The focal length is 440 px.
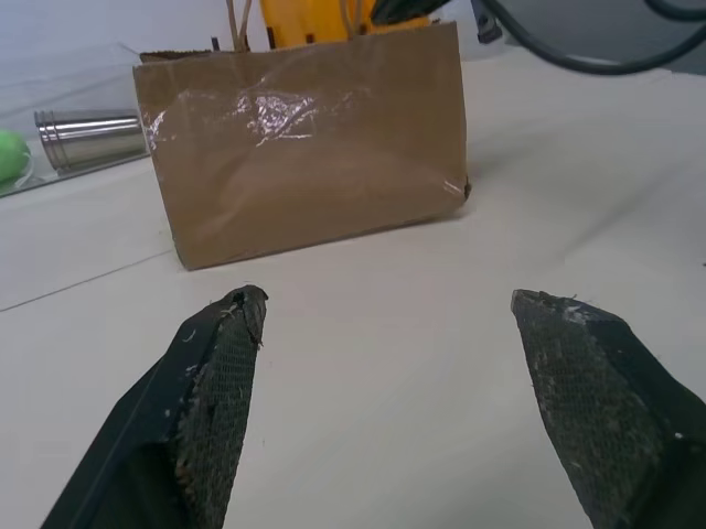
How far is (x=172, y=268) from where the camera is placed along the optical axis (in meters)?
0.299

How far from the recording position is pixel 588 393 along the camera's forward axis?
7.2cm

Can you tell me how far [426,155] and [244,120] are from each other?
120 mm

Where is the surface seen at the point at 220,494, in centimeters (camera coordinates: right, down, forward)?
(-2.1, 3.7, 7.1)

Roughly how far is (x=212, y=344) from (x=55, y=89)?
62.5 centimetres

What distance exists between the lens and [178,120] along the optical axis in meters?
0.260

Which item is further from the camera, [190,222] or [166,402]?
[190,222]

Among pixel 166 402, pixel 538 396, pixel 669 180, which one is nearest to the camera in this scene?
pixel 166 402

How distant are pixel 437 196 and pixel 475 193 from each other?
0.058m

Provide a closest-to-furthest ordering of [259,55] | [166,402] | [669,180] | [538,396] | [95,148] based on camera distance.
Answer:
[166,402], [538,396], [259,55], [669,180], [95,148]

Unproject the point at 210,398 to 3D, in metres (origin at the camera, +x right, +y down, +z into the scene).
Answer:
(-0.022, 0.020, 0.068)

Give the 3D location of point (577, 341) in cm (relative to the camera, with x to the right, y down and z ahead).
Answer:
(4.0, 1.2, 7.5)

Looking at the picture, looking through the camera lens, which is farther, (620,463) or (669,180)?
(669,180)

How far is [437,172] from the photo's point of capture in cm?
29.6

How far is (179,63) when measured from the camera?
0.254 meters

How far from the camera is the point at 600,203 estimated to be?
0.312m

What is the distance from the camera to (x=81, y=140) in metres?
0.437

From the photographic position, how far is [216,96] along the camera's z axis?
0.861 feet

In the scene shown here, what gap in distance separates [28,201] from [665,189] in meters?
0.545

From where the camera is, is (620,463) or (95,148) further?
(95,148)

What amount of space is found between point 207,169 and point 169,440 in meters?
0.238

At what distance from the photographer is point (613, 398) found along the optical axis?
0.215 ft
